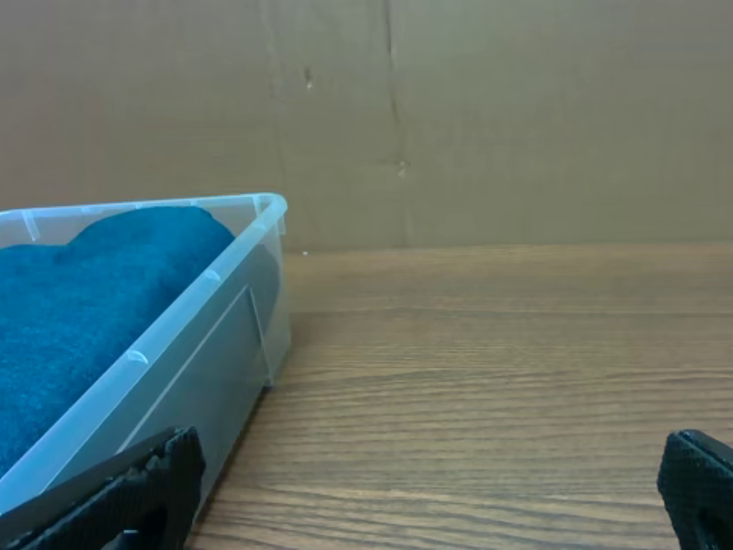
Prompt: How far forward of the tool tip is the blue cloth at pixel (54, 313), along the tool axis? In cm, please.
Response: 15.7 centimetres

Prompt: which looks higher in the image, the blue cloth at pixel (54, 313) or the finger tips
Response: the blue cloth at pixel (54, 313)

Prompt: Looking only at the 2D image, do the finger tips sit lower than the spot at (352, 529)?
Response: no

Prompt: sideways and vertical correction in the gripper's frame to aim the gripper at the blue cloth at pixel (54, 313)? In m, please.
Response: 0.203 metres left / 0.058 metres down

